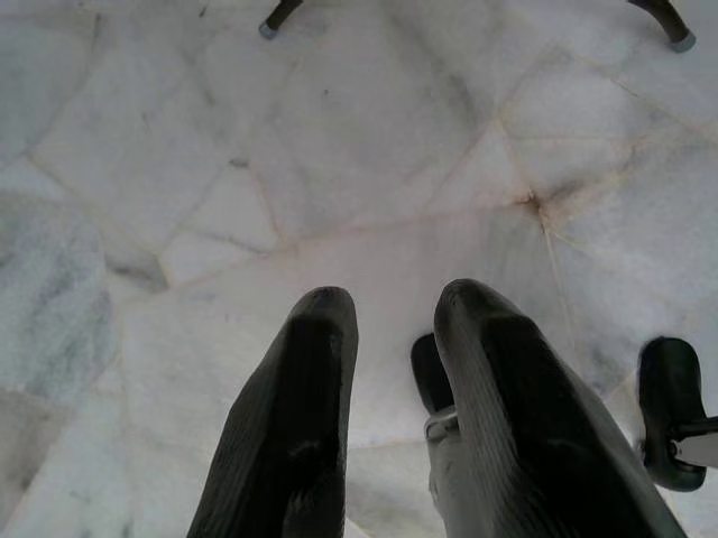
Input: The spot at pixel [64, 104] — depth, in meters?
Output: 0.840
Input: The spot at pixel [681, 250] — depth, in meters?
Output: 0.639
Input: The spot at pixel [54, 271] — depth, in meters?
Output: 0.773
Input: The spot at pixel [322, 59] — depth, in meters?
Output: 0.741
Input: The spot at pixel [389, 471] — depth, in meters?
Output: 0.653
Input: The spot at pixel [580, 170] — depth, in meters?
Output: 0.668
